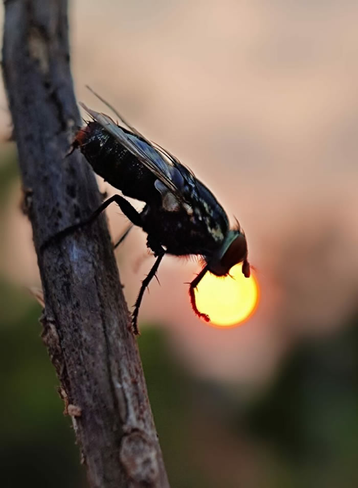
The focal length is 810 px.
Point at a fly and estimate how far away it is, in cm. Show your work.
Position in the image: (163, 200)
Edge pixels: (82, 103), (245, 275)
Apparent size = √((245 − 82)² + (275 − 103)²) = 237 px
Physical size ≈ 1.2 cm
Distance = focal length × physical size ÷ apparent size = 810 × 1.2 ÷ 237 = 4.1 cm
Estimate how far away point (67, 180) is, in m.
0.04
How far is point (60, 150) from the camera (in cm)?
3.7
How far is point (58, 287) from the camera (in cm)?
3.3
